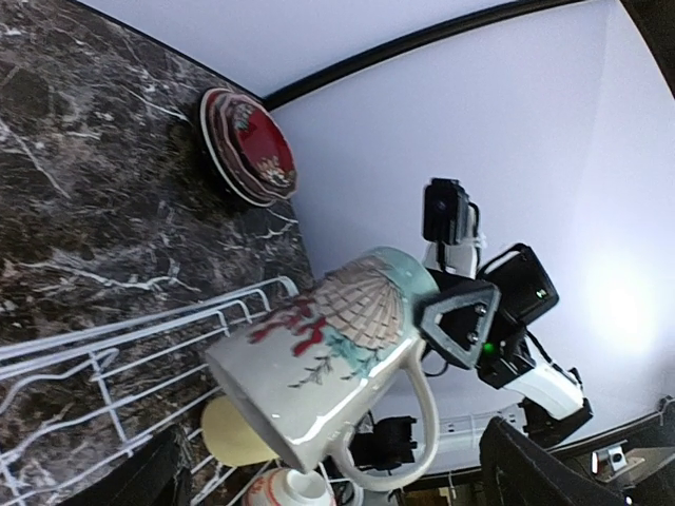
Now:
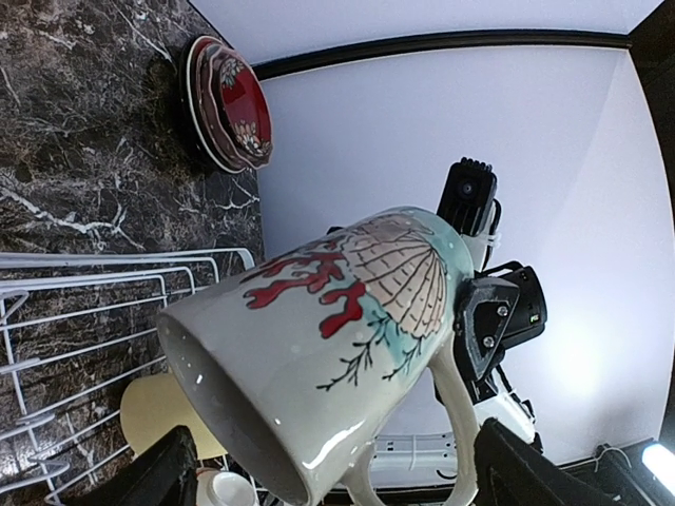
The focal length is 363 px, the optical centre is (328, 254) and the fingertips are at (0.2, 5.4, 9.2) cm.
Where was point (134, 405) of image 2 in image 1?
[213, 423]
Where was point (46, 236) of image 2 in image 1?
[117, 299]
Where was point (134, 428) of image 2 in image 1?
[216, 442]
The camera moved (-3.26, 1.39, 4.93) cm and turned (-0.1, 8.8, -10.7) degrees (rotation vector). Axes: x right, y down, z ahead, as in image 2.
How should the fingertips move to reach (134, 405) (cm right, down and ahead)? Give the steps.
In image 1: (213, 423)
Lens distortion: too large to triangulate
Depth ≈ 25.1 cm
Right of the camera ≈ -16.0 cm
Down from the camera ≈ 12.4 cm
Offset = (right, down, depth) - fingertips = (-16.0, 12.4, 25.1) - (0.2, 5.4, 9.2) = (-16.2, 7.0, 15.9) cm
Between the fingers? no
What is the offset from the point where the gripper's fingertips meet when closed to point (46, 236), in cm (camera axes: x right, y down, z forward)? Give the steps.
In image 1: (117, 299)
Lens distortion: too large to triangulate
Depth ≈ 22.4 cm
Right of the camera ≈ -22.1 cm
Down from the camera ≈ -1.4 cm
Offset = (right, down, depth) - fingertips = (-22.1, -1.4, 22.4) - (0.2, 5.4, 9.2) = (-22.3, -6.8, 13.2) cm
Between the fingers? no
